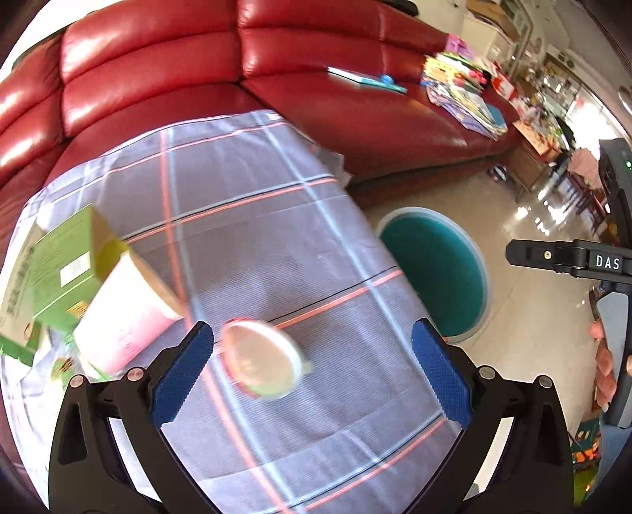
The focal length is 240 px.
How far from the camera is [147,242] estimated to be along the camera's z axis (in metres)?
0.224

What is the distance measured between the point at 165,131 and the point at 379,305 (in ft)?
1.422

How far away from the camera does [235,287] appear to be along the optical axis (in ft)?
0.711

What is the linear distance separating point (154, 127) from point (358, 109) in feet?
1.860

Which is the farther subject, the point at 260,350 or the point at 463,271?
the point at 463,271

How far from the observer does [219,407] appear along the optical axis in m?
0.157

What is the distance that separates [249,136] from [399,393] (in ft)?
1.311

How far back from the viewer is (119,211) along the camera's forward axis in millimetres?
239

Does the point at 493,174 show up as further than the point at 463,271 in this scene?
Yes

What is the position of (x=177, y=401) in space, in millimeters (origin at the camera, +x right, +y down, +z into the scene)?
(-49, 53, 66)

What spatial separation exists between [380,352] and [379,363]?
0.034 feet

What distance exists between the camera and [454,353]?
0.244ft

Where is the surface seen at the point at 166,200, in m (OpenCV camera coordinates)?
(-0.183, -0.068, 0.259)

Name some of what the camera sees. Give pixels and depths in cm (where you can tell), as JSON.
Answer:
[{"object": "green carton", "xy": [59, 269]}, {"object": "thin book", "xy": [363, 79], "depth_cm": 71.6}, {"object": "checked cloth", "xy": [276, 206], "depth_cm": 27.6}, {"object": "red leather sofa", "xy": [150, 67]}, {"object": "small round tub", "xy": [262, 360], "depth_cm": 17.1}, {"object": "pink paper cup", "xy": [126, 320], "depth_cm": 13.0}]

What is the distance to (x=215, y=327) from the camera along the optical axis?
19.3cm

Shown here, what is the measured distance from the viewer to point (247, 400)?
0.166 meters

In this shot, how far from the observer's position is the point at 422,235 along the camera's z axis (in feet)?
1.378
